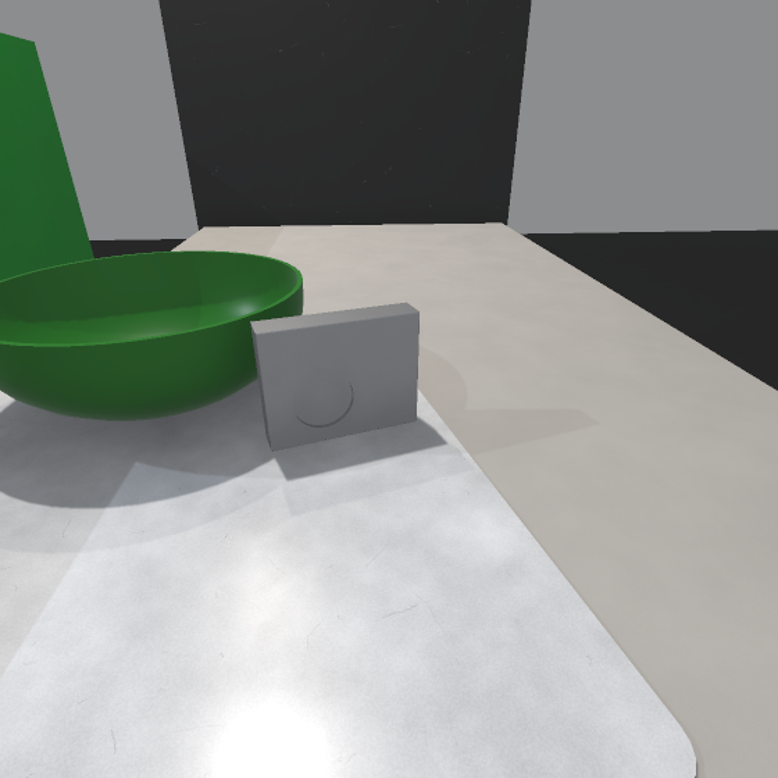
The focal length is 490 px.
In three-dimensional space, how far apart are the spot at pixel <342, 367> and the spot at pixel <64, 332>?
0.25 m
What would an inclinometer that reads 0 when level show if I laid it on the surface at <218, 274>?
80°
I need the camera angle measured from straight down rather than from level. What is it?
62°
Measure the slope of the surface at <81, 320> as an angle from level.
55°
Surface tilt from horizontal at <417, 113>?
90°
